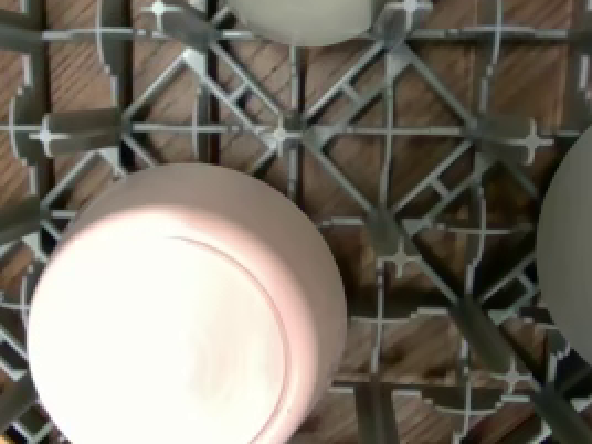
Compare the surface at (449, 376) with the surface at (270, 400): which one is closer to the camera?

the surface at (270, 400)

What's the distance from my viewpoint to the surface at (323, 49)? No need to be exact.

approx. 30 centimetres

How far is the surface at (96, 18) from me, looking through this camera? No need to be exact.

approx. 30 centimetres

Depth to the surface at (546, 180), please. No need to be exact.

approx. 30 centimetres

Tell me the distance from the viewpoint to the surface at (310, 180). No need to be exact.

approx. 31 centimetres

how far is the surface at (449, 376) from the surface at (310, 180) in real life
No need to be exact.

approx. 11 centimetres

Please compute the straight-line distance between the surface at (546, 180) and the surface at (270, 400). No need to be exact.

approx. 15 centimetres

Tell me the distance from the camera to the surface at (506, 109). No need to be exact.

approx. 30 centimetres

